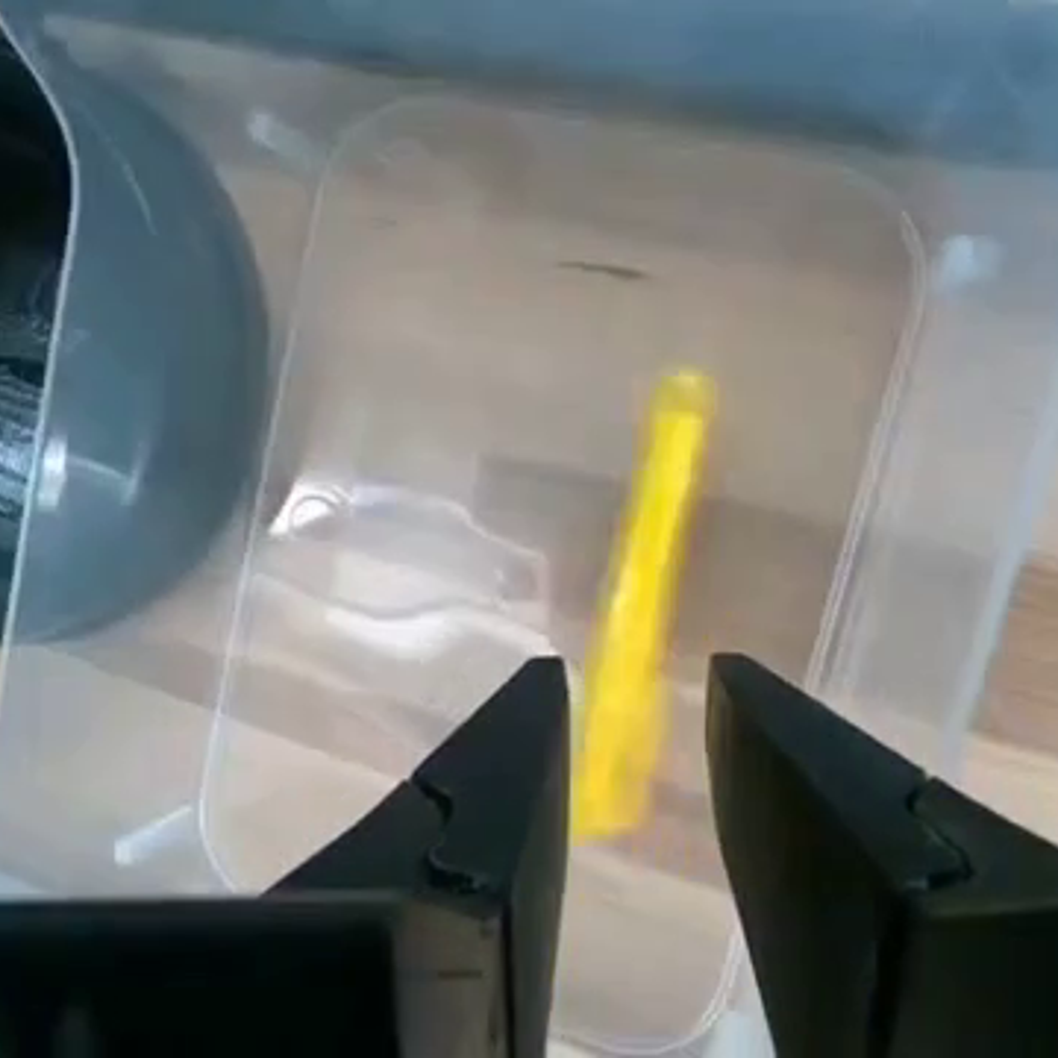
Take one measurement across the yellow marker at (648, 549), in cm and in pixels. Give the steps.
Real span ≈ 9.0 cm
Edge pixels: (604, 837), (675, 375)
Apparent span = √((675 - 604)² + (837 - 375)²) = 467 px
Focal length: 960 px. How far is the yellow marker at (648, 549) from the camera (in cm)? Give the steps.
Depth = focal length × real span / apparent span = 960 × 9.0 / 467 = 18.5 cm
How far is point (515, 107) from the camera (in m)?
0.181
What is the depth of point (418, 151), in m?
0.187
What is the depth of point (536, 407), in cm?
18.6
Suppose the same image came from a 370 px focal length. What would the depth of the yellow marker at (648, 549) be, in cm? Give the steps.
Depth = focal length × real span / apparent span = 370 × 9.0 / 467 = 7.1 cm
